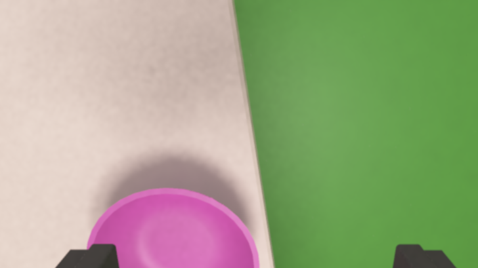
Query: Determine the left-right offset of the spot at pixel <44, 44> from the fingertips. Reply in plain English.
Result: The horizontal offset in the image from the tool tip to the spot at pixel <44, 44> is 0.104 m to the left.
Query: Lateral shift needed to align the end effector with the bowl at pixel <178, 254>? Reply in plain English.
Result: The lateral move that lines the hand up with the bowl is 0.046 m to the left.
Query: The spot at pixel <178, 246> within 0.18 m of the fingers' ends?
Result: Yes
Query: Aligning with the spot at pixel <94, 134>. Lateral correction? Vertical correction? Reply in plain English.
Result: Getting the TCP in line with the spot at pixel <94, 134> takes 0.086 m to the left and 0.017 m up.
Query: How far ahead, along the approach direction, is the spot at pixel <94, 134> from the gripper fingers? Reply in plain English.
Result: Ignoring sideways offset, the spot at pixel <94, 134> is ahead of the fingertips along the gripper's pointing direction by 0.086 m.
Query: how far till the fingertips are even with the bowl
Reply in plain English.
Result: The along-axis distance from the fingertips to the bowl works out to 0.080 m.
